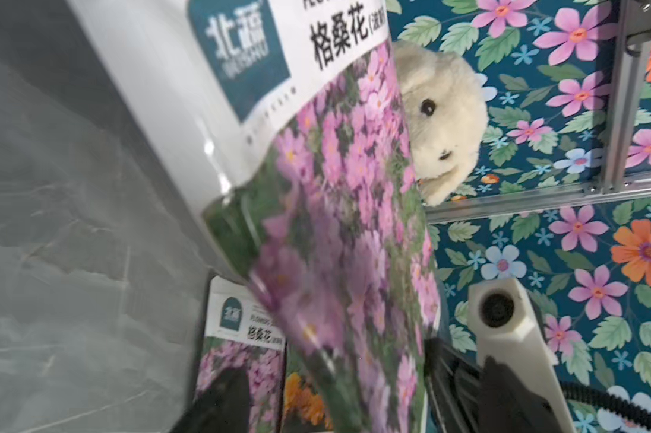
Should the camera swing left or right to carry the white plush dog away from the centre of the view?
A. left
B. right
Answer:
A
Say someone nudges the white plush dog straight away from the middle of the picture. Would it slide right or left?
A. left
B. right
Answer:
B
